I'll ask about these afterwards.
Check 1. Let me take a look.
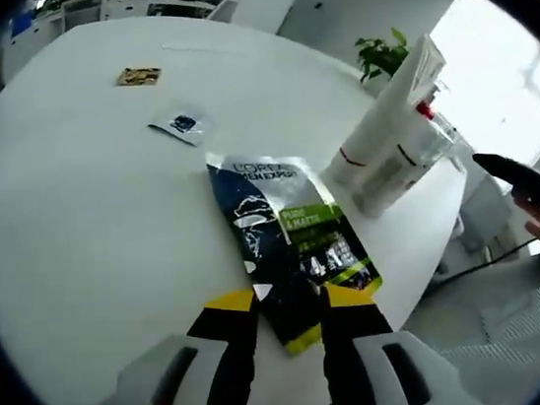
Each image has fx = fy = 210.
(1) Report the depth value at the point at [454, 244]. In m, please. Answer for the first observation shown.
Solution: It's roughly 0.997 m from the lens.
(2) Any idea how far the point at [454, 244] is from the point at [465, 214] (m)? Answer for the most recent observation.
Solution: Around 0.231 m, point to point.
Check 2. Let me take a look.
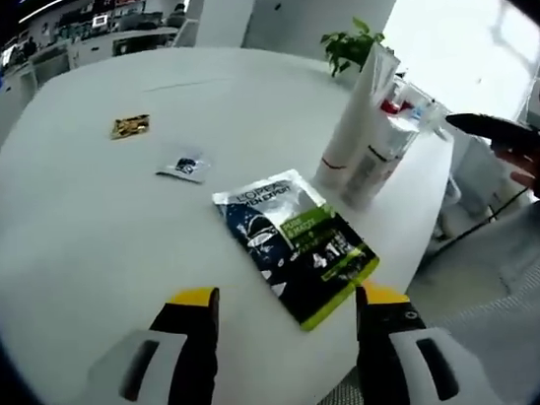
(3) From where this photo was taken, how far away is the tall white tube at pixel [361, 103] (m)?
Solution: It's roughly 0.186 m from the lens.
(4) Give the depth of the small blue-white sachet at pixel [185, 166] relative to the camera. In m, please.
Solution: Around 0.241 m.
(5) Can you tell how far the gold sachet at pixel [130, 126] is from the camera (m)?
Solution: Somewhere near 0.268 m.
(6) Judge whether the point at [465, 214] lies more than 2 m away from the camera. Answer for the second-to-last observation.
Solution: no
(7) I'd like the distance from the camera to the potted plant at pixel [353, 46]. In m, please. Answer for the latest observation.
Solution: Looks like 0.669 m.
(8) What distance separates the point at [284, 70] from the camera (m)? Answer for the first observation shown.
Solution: Around 0.439 m.
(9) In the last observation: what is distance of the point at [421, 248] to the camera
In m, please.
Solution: I'd say 0.236 m.
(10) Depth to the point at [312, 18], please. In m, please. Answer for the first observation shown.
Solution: It's about 2.202 m away.
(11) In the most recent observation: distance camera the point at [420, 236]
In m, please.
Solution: 0.252 m or so.
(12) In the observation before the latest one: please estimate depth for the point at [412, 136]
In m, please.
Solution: The depth is 0.152 m.
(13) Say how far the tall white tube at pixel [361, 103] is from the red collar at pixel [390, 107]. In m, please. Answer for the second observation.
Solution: Just about 0.060 m.
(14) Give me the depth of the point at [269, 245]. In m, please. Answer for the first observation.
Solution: Close to 0.147 m.
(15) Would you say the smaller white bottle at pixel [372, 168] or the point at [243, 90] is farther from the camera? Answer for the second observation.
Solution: Farther: the point at [243, 90]
